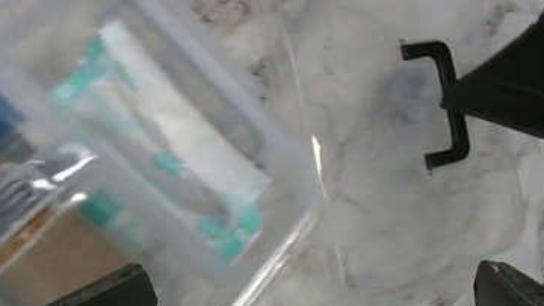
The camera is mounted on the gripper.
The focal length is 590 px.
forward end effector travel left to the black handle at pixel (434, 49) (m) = 0.230
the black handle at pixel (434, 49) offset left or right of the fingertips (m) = right: 0.068
